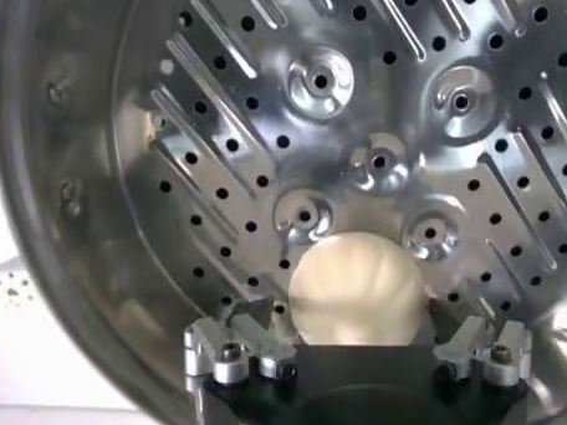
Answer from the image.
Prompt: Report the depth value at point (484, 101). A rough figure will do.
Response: 20 centimeters

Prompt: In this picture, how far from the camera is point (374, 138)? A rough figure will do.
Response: 21 centimeters

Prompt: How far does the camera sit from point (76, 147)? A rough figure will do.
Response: 20 centimeters

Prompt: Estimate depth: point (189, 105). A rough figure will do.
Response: 22 centimeters

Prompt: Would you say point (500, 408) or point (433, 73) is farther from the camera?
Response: point (433, 73)

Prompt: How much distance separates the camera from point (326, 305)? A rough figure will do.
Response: 23 centimeters

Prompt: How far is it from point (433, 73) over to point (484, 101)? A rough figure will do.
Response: 3 centimeters

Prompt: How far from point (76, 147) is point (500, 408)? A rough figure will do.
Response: 20 centimeters

